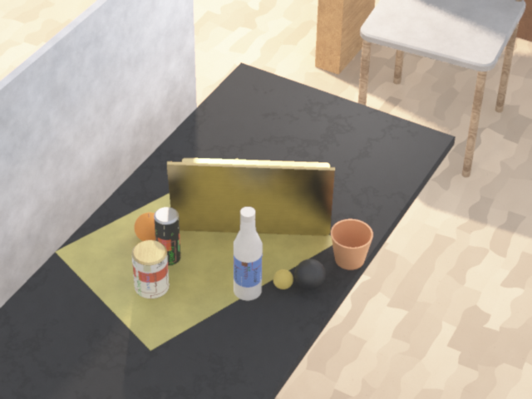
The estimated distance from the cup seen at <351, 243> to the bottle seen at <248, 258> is 0.30 meters.
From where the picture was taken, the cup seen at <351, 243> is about 2.77 meters away.
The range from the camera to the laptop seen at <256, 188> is 2.69 meters.
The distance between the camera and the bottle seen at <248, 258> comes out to 2.58 meters.
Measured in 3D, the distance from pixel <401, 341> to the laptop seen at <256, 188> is 1.07 meters.
